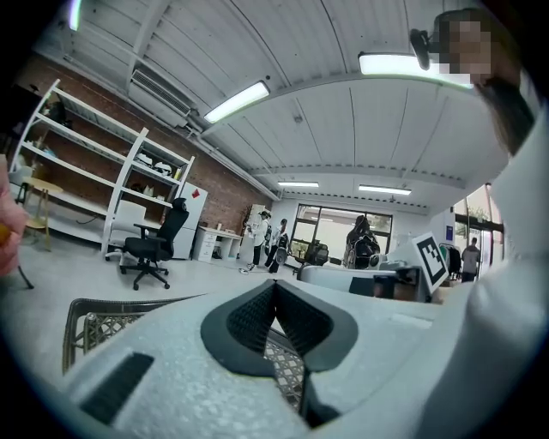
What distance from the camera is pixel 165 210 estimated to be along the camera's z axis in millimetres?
2211

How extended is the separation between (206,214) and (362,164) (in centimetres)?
396.6

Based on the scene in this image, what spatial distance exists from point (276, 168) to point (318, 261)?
10.365 feet

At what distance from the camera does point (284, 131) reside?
87.32 inches

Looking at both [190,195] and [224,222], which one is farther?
[224,222]

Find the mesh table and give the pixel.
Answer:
[95, 330]

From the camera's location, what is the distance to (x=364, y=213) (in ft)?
13.950

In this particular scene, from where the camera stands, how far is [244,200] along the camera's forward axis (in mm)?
4349

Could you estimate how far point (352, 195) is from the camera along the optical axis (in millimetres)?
4097

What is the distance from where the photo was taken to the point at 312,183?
3.252m

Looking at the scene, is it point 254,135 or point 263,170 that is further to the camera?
point 263,170

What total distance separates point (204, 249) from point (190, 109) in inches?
110.85

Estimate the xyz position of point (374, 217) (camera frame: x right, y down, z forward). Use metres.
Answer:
(3.580, 0.032, 4.043)

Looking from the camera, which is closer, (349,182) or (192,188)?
(192,188)

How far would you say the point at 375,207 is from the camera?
3.989 meters

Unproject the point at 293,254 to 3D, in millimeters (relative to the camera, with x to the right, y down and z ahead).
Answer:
(739, 1518, 5066)

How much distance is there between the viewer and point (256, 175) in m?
4.030

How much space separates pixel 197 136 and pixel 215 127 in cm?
52.8
